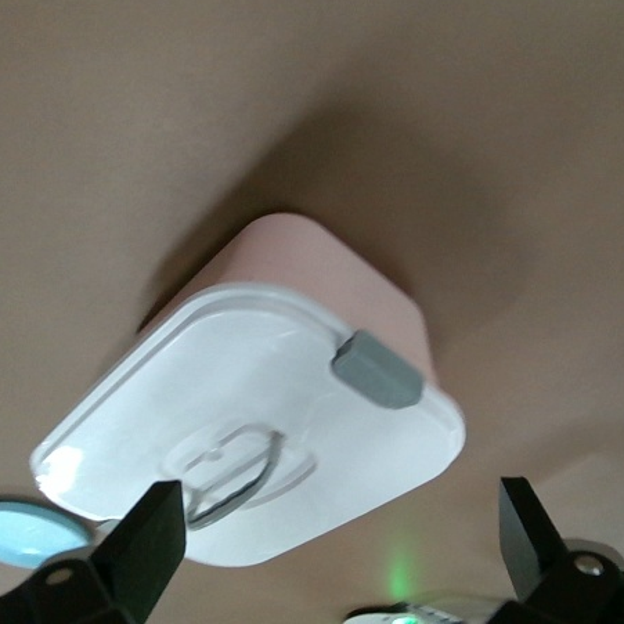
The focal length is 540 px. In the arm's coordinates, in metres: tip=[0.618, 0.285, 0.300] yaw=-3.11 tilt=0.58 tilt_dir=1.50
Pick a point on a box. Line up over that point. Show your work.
Box: pixel (277, 361)
Spot straight below the gripper: (381, 114)
Gap right in the image ≈ -0.060 m
Gap up in the image ≈ -0.099 m
Image right, in the arm's axes = (cos(yaw), sin(yaw)) = (cos(-3.11), sin(-3.11)) = (-1.000, -0.032)
Image up, in the arm's axes = (-sin(yaw), cos(yaw)) = (0.032, -1.000)
Move = gap right * image right + gap up * image up = -0.060 * (-1.000, -0.032) + (-0.099) * (0.032, -1.000) = (0.057, 0.101) m
Goal = tip + move = (0.618, 0.285) + (0.057, 0.101) = (0.675, 0.386) m
Distance to move = sqrt(0.057^2 + 0.101^2) = 0.116 m
Lined up to begin with (within 0.02 m)? 0.116 >= 0.02, so no
